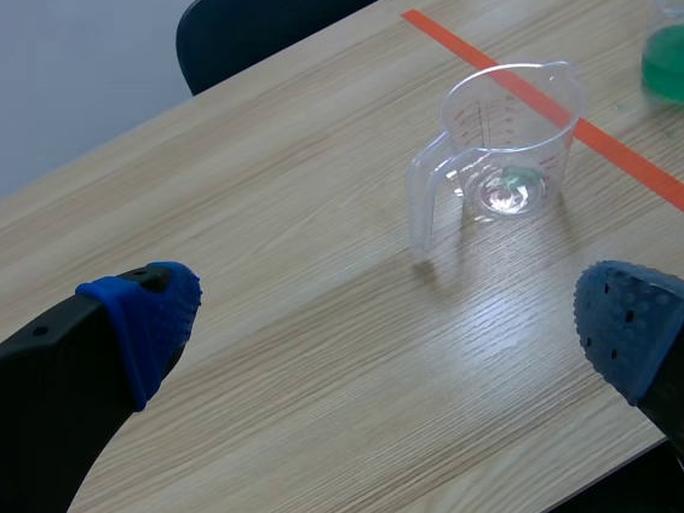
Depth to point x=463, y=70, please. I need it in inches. 19.5in
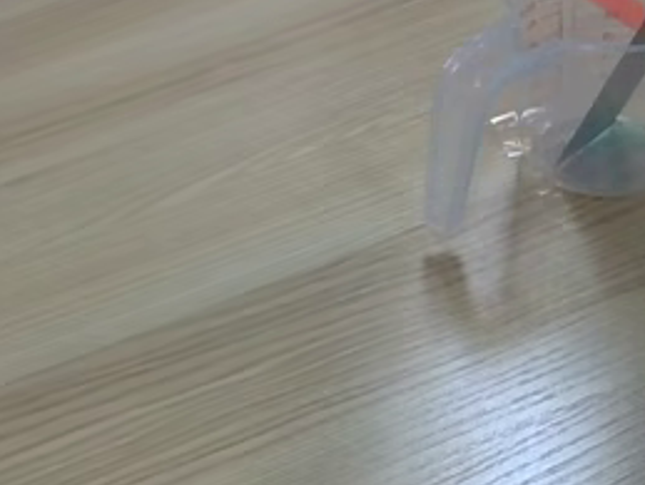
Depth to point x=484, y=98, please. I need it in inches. 15.3in
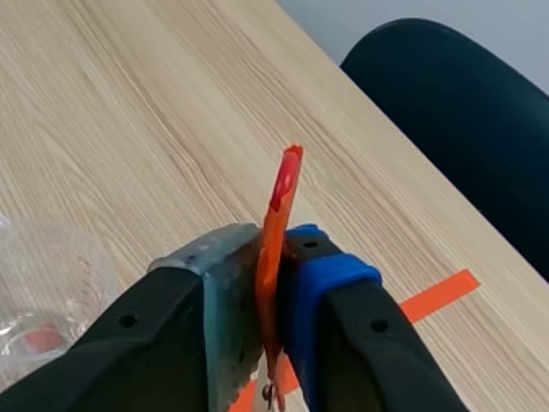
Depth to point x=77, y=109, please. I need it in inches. 22.9in
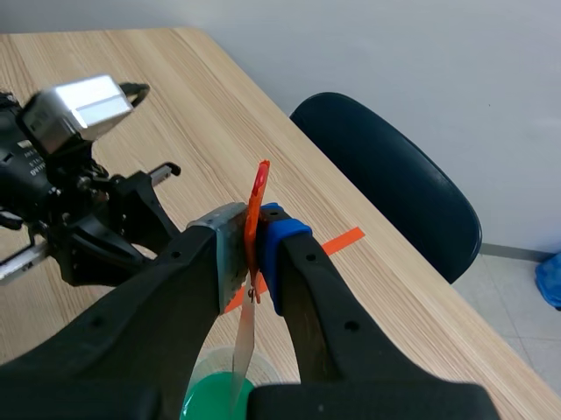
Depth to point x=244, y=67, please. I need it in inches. 36.0in
